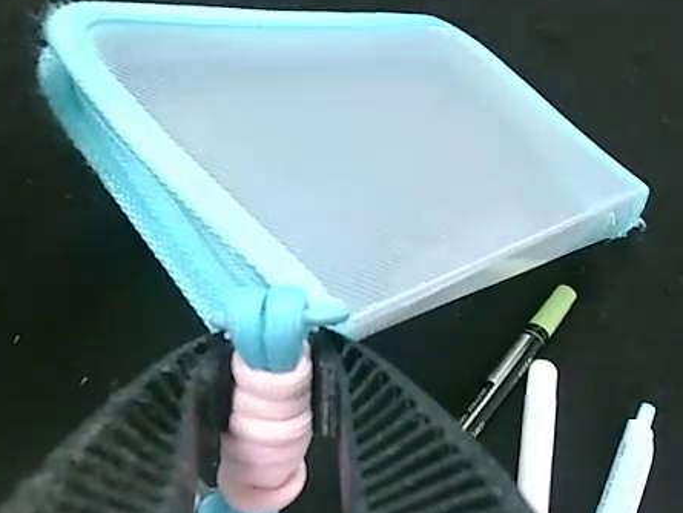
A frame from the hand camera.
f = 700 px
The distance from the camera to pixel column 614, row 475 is 12in.
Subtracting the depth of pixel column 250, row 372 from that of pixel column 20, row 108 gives 6in.
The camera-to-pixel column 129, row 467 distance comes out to 4in.
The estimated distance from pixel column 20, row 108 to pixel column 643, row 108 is 12in.
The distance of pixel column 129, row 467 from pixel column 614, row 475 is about 10in.
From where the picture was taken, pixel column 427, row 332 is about 11in away.
